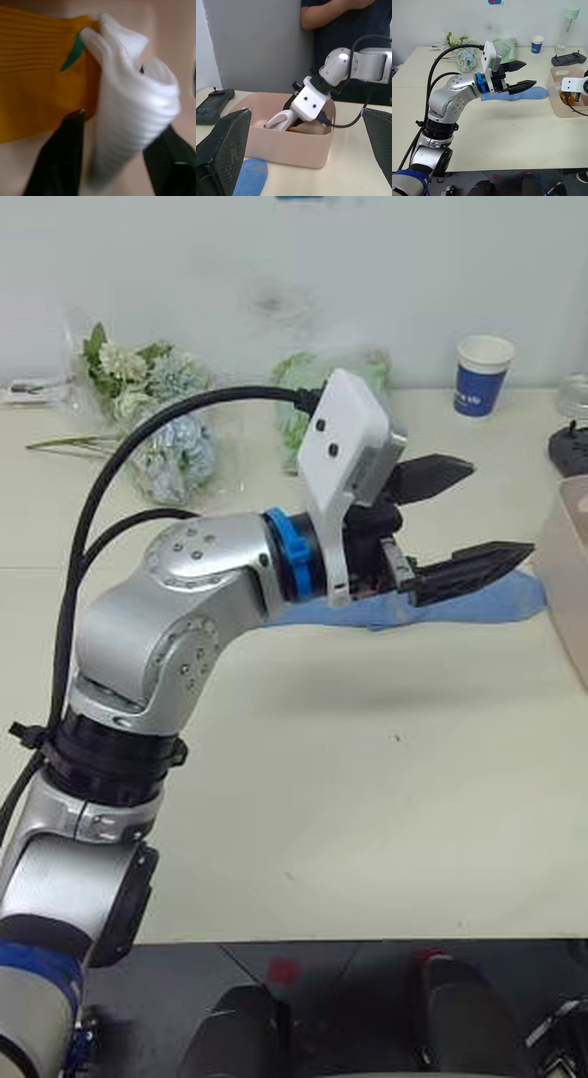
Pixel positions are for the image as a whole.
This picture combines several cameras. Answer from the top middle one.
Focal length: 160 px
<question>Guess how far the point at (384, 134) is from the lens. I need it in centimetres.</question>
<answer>7.9 cm</answer>
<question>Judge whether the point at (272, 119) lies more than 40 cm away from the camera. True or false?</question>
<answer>false</answer>
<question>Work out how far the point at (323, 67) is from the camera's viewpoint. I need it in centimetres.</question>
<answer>29.9 cm</answer>
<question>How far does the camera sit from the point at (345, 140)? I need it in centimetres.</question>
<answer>40.8 cm</answer>
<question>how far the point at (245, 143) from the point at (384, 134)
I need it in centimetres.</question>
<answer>7.2 cm</answer>
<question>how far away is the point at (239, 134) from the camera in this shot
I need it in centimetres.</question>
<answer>7.8 cm</answer>
